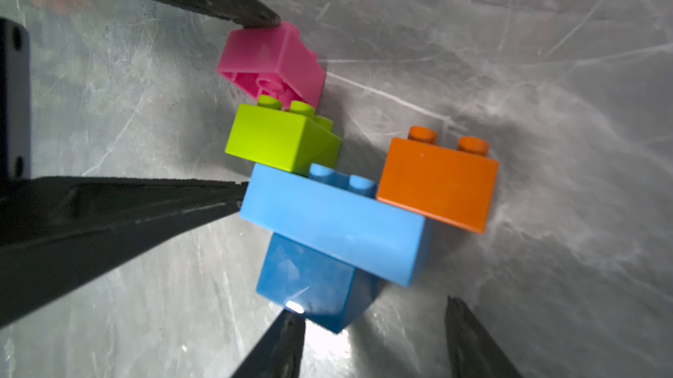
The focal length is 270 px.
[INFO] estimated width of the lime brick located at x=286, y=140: 2.6 cm
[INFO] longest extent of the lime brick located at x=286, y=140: 4.1 cm
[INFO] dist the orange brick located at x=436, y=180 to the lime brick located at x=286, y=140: 5.0 cm
